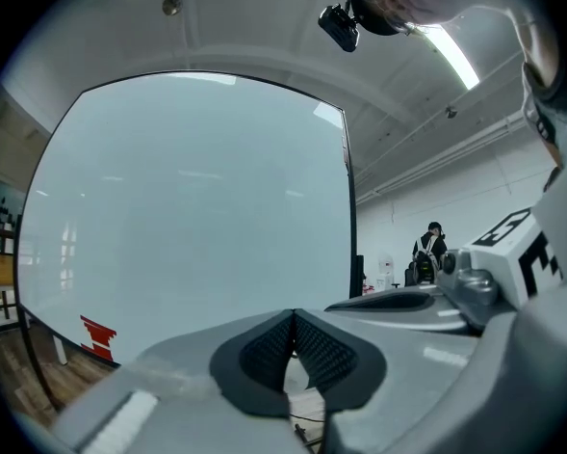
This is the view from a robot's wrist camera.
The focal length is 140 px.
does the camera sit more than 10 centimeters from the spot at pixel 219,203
Yep.
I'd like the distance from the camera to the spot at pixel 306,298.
Roughly 33.5 centimeters.
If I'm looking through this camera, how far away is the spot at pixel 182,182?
Roughly 29.2 centimeters.
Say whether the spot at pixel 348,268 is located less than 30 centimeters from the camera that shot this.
Nope.
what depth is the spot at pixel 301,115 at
Roughly 40.1 centimeters.
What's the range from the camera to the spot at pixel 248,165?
Roughly 33.9 centimeters.
